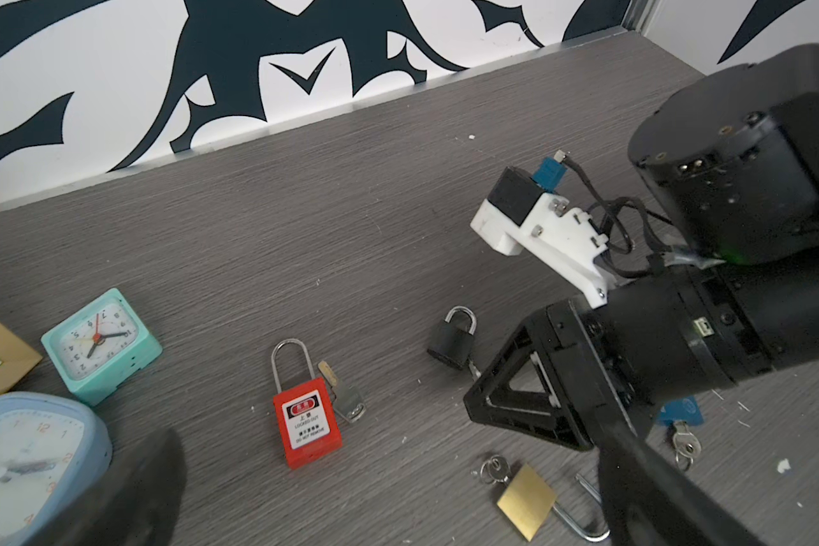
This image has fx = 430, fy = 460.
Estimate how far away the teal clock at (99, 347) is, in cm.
34.1
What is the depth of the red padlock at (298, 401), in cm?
29.9
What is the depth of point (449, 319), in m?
0.371
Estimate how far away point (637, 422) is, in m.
0.199
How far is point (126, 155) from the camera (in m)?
0.510
